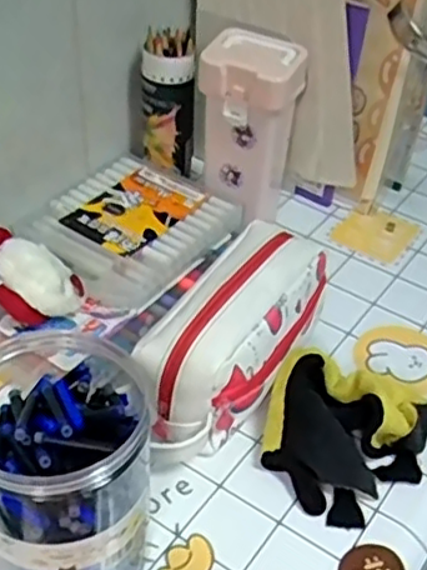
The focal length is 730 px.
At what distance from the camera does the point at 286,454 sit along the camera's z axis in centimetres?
51.3

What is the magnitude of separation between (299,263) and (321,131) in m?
0.21

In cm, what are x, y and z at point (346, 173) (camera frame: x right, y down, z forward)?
(13.3, -11.1, 74.0)

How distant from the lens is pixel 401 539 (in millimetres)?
488

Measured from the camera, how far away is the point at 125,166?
2.364ft

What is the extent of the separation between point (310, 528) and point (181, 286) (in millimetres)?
239

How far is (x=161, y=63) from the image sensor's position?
2.174 ft

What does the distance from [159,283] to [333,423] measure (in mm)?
191

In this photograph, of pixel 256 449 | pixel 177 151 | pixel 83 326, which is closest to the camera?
pixel 256 449

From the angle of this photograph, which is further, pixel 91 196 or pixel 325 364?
pixel 91 196

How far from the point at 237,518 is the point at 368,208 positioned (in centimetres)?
39.7

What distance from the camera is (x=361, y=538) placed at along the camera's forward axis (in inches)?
19.04

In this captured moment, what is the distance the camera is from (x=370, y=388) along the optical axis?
54.2 centimetres

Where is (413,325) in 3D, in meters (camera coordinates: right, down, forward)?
(0.178, 0.036, 0.648)

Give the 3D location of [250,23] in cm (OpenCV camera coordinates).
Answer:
(3.5, -24.7, 71.2)

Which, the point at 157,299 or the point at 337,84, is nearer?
the point at 157,299

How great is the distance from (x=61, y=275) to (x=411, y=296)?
32.4 cm

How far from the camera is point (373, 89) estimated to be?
699 millimetres

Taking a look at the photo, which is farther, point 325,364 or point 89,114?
point 89,114

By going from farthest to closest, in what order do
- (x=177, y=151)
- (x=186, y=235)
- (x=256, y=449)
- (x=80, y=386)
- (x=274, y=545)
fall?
1. (x=177, y=151)
2. (x=186, y=235)
3. (x=256, y=449)
4. (x=274, y=545)
5. (x=80, y=386)

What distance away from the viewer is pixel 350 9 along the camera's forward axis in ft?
2.15

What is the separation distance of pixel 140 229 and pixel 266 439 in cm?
22.5

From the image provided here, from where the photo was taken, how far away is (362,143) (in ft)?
2.37
